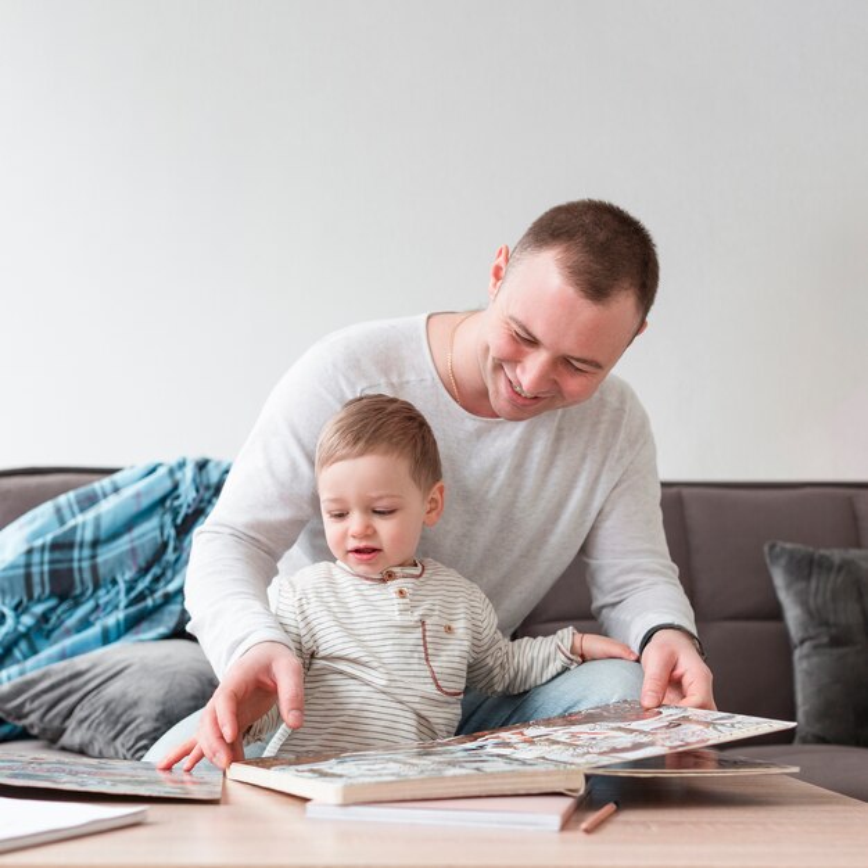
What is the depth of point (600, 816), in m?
0.839
